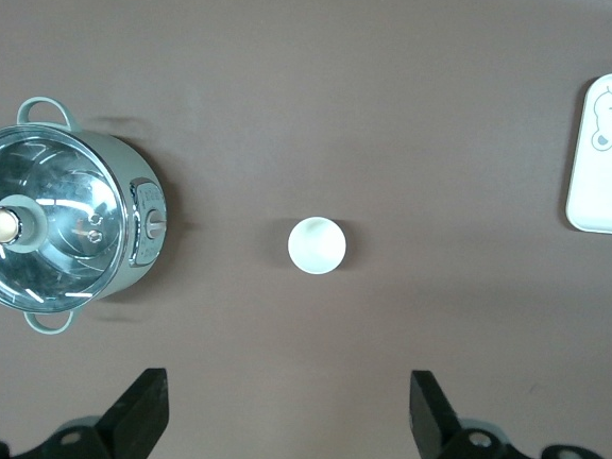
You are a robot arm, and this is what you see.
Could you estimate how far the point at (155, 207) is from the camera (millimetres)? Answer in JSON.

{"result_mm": 573}

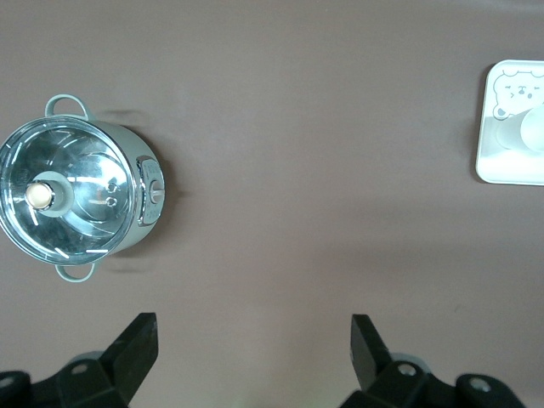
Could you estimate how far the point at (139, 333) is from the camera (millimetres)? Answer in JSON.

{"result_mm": 131}

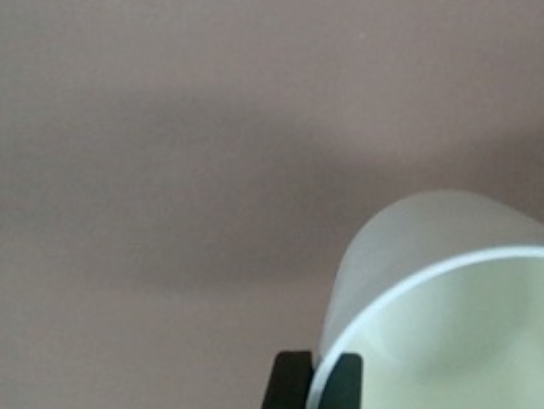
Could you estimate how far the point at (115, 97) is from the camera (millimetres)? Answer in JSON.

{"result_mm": 283}

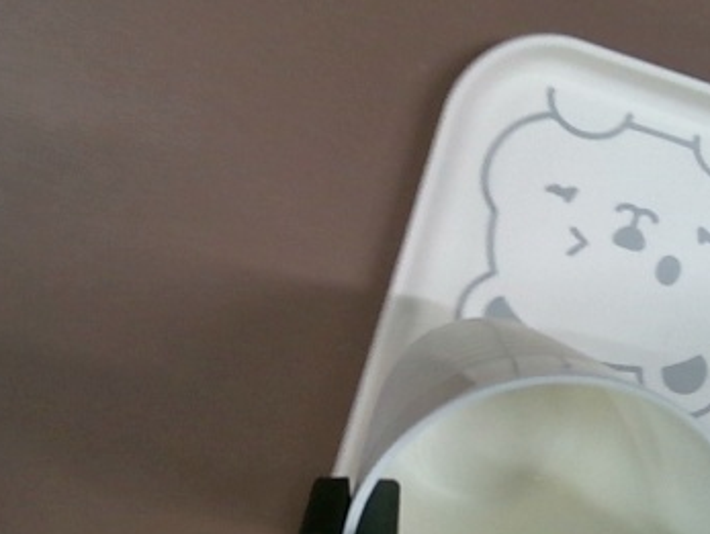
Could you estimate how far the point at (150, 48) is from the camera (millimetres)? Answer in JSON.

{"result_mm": 246}

